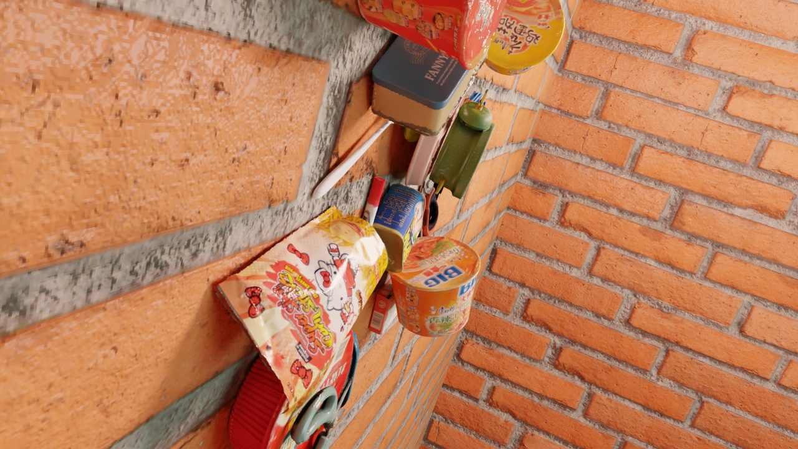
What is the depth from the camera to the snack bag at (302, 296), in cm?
54.6
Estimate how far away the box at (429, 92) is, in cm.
62.6
